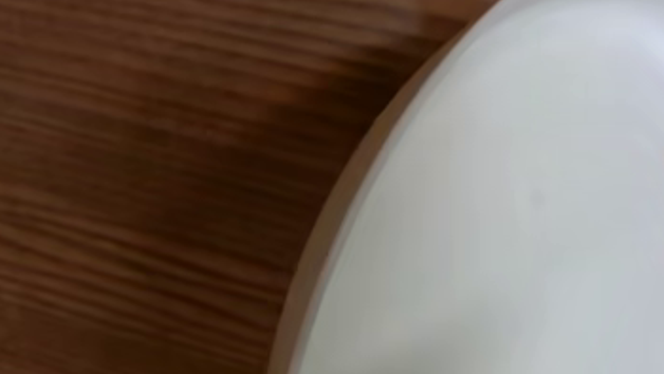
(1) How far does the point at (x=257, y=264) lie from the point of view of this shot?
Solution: About 237mm.
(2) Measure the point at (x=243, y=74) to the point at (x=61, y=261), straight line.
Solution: About 104mm.
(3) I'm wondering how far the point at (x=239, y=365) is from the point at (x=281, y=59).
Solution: About 119mm.
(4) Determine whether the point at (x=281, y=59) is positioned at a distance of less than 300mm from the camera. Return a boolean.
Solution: True
